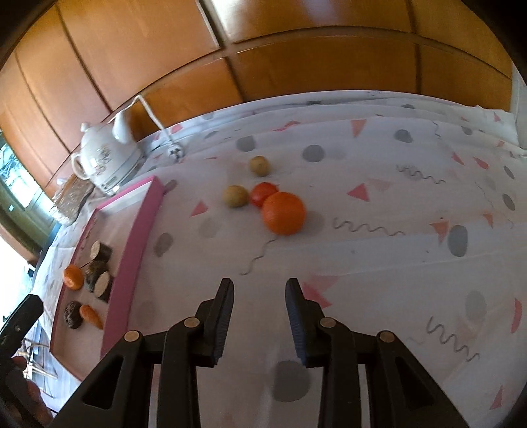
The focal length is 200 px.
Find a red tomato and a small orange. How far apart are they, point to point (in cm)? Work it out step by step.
Red tomato: at (262, 191), depth ≈ 19.5 cm
Small orange: at (282, 210), depth ≈ 16.5 cm
Offset in the image plane ≈ 2.7 cm
Depth offset = 19.5 − 16.5 = 3.0 cm
Distance = √(offset in the image plane² + depth offset²) = √(2.7² + 3.0²) = 4.0 cm
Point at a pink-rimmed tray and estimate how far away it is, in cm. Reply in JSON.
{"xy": [121, 222], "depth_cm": 28.4}
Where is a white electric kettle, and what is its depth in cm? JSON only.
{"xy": [108, 155], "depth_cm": 33.6}
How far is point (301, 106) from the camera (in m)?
0.333
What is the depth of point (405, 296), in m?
0.116
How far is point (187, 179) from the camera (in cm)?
28.2
